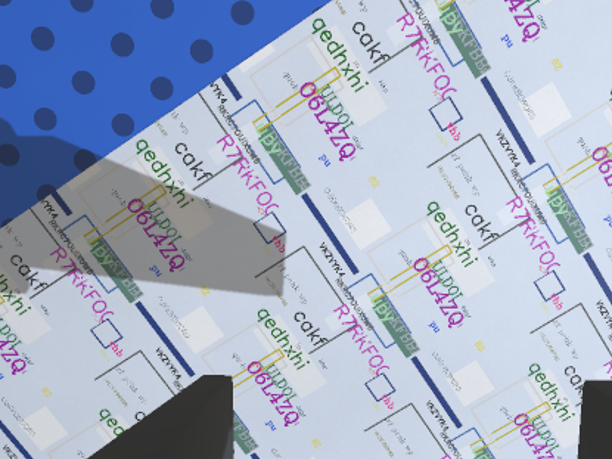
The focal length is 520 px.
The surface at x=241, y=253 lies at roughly 152 mm from the camera.
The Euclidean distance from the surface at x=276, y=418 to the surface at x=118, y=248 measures 69 mm.
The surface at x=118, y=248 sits 155 mm from the camera.
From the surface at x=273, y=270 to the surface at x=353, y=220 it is 27 mm.
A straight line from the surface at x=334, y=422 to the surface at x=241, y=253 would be 60 mm long.
